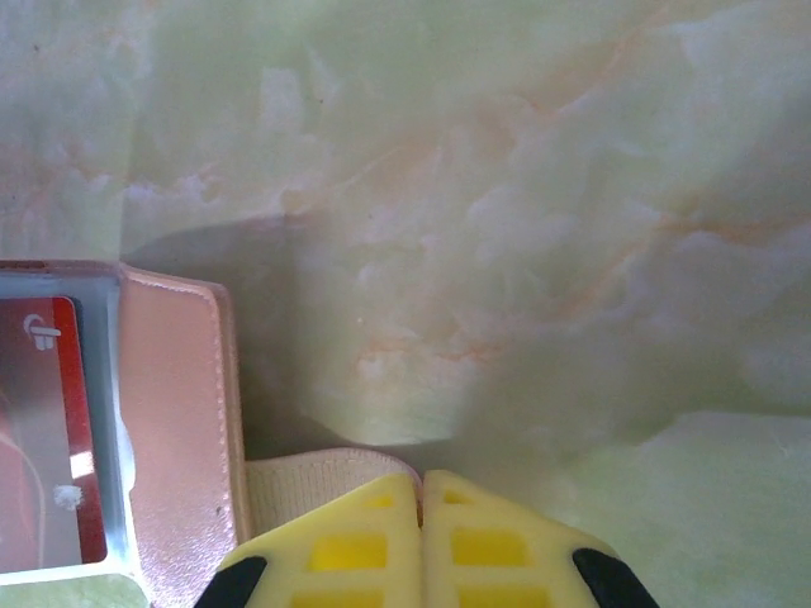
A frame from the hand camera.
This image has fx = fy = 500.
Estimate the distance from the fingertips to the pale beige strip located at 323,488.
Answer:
3.3 cm
